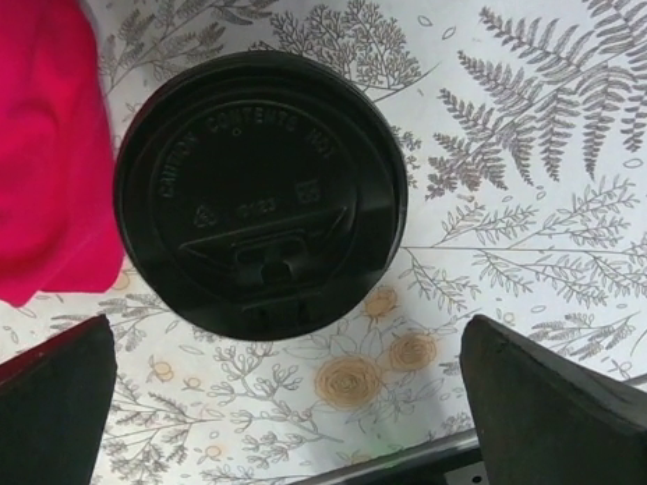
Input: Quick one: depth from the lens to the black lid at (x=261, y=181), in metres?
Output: The black lid at (x=261, y=181) sits about 0.171 m away.
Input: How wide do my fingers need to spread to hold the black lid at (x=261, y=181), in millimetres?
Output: Close to 84 mm.
